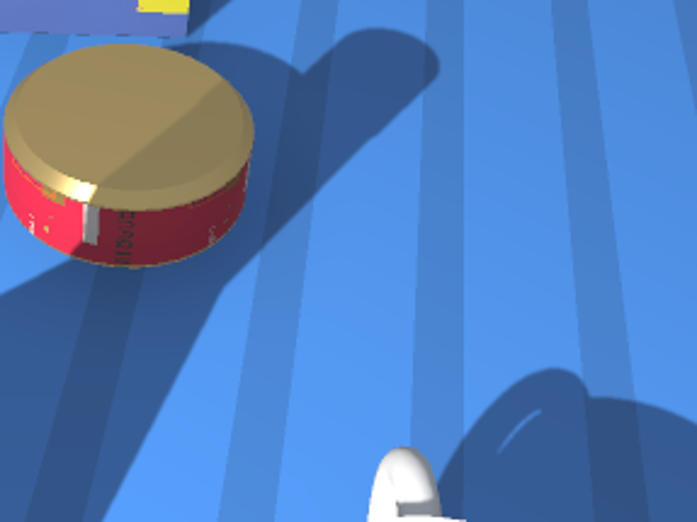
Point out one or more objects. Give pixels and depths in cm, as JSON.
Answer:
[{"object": "can", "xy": [127, 154], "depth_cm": 43.6}]

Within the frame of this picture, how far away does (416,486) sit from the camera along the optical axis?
12.83 inches

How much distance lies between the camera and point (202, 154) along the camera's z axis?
0.442 m

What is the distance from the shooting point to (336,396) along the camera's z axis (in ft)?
1.402

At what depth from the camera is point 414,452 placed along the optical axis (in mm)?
338

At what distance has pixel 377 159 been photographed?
0.508m

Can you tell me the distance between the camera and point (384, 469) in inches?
13.56
